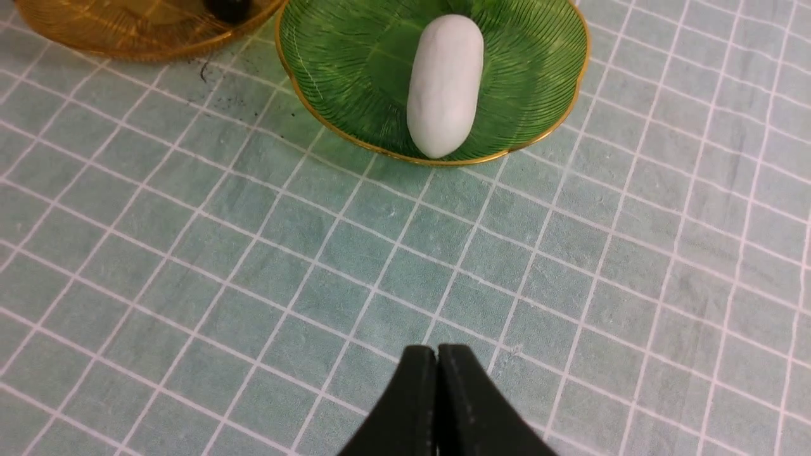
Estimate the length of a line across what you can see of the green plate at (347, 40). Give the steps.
Actual size ≈ 22.4 cm
Edges: (292, 82), (579, 82)
Size in the image = 579 − 292 = 287 px
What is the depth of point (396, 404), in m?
0.090
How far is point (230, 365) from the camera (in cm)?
38.0
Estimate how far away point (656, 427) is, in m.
0.380
